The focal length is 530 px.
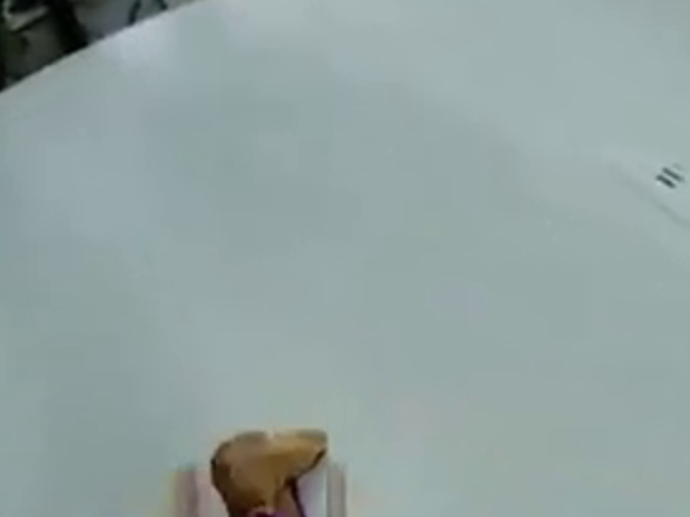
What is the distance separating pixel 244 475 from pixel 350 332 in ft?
0.259

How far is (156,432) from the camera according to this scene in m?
0.192

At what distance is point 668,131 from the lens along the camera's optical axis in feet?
1.010

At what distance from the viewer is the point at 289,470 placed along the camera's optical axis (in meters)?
0.164

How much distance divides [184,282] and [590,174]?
0.750ft

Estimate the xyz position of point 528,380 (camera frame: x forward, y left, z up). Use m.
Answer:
(0.199, -0.074, -0.047)

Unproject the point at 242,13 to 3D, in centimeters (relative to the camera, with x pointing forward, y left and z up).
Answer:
(48.3, 9.3, 24.4)

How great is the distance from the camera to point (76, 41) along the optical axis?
2.370 ft

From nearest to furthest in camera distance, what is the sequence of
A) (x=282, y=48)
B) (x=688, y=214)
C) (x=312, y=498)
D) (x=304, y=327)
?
(x=312, y=498) < (x=304, y=327) < (x=688, y=214) < (x=282, y=48)

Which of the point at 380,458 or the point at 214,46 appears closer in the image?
the point at 380,458

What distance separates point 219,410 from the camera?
0.198 m

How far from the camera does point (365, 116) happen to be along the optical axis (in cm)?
32.9

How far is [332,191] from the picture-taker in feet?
0.923

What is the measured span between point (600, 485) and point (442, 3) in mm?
433

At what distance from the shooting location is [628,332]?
8.24 inches

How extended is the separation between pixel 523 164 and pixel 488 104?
0.215 feet

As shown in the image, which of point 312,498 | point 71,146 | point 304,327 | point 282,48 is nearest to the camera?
point 312,498

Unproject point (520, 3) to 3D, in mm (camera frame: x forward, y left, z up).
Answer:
(457, -178, 245)

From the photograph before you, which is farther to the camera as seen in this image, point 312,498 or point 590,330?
point 590,330

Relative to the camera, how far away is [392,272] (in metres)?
0.241

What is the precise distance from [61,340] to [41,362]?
15 millimetres

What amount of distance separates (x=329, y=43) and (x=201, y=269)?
0.246 m

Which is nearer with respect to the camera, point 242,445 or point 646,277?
point 242,445
